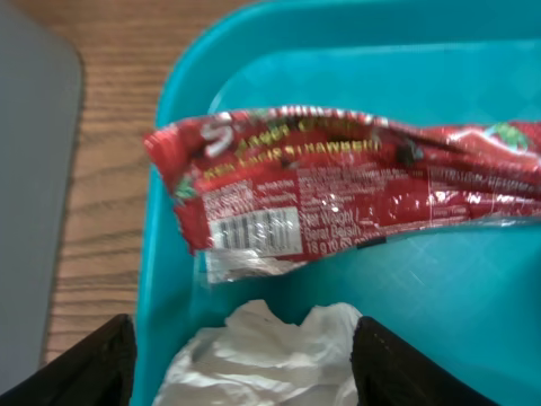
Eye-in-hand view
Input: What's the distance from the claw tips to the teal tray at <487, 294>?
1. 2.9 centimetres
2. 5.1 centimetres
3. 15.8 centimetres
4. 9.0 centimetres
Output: 4.
